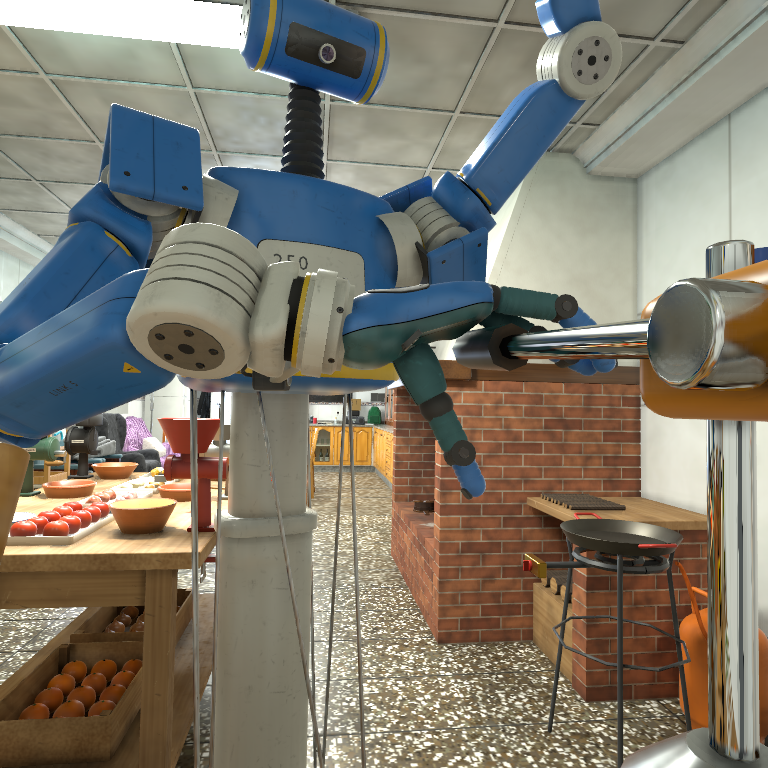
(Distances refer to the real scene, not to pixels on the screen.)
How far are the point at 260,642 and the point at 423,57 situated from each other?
2.21m

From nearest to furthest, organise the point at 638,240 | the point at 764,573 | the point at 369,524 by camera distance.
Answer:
the point at 764,573, the point at 638,240, the point at 369,524

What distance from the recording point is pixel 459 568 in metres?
2.77

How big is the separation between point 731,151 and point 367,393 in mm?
8595

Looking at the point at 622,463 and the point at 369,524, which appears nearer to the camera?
the point at 622,463

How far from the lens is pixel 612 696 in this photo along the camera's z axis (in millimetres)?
2232

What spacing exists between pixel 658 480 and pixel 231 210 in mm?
2705

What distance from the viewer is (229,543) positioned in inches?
35.17

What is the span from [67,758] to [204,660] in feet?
1.93

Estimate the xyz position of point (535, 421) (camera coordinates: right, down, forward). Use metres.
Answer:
(0.795, 0.197, 2.855)

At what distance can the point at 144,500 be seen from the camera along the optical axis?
152.2cm

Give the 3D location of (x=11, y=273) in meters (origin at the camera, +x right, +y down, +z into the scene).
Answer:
(-3.260, -0.967, 4.760)

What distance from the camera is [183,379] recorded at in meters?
0.87

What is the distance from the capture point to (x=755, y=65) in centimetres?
202.7

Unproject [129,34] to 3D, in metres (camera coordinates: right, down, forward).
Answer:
(-0.912, -1.253, 1.949)

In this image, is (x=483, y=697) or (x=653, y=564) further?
(x=483, y=697)

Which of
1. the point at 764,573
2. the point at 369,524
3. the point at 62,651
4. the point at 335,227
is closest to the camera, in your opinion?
the point at 335,227

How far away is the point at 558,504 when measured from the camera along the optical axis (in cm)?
259.8

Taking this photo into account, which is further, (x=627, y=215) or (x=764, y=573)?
(x=627, y=215)

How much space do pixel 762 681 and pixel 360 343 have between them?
2343mm

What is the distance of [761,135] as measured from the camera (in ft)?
7.15

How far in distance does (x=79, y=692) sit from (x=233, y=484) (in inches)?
45.54

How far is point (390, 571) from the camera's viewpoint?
3961mm
